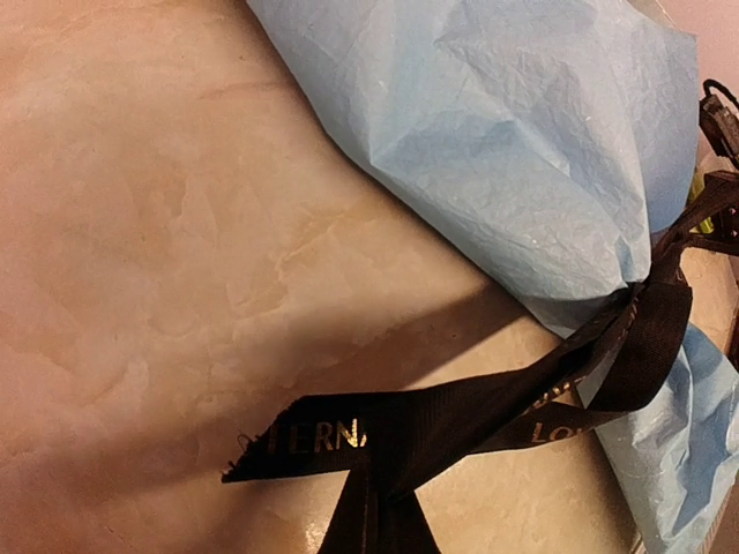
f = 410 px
larger camera distance the spot at (547, 508) or the spot at (37, 364) = The spot at (547, 508)
measured distance the spot at (306, 293) to the spot at (244, 438) = 50 mm
the spot at (244, 438) z-depth = 108 mm
